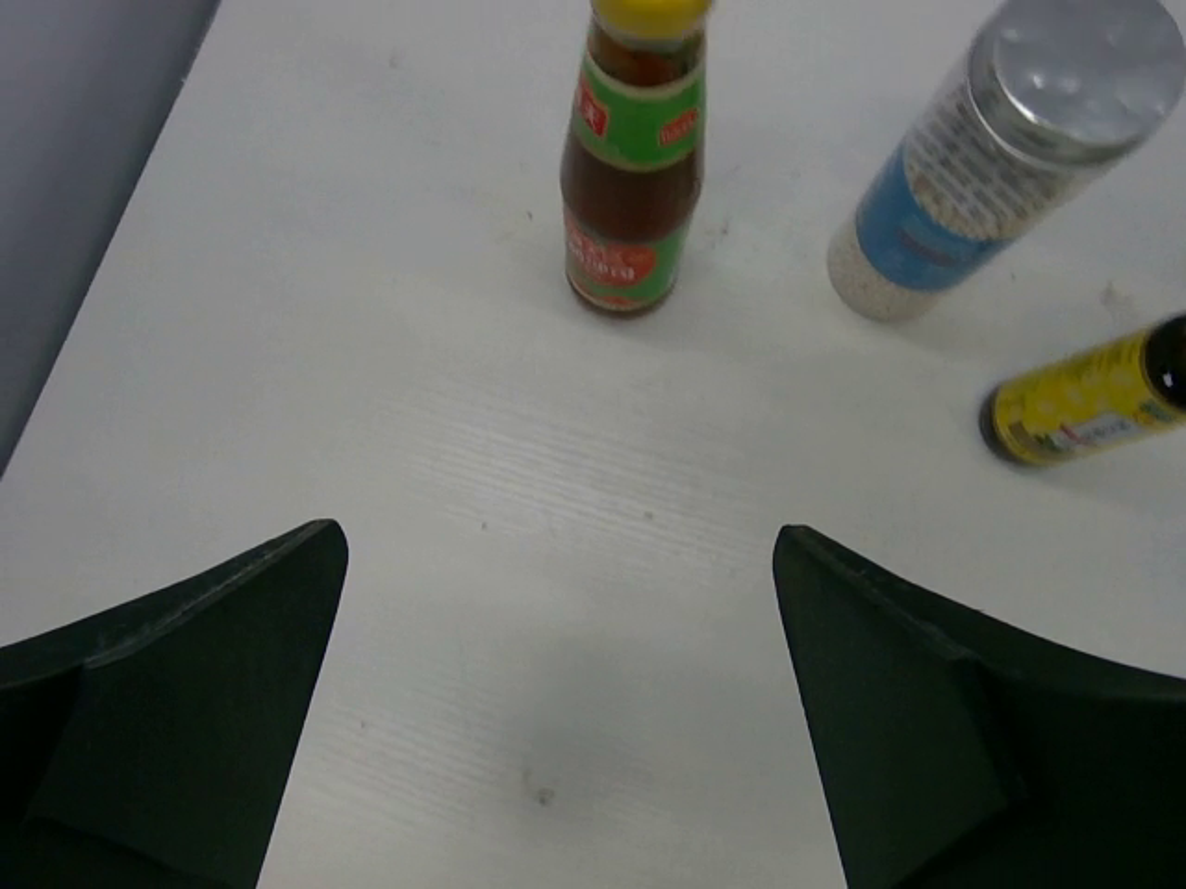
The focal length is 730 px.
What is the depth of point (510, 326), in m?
0.343
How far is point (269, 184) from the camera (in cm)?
35.5
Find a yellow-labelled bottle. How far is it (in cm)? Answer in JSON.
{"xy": [1118, 393], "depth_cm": 25.0}
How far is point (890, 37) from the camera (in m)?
0.371
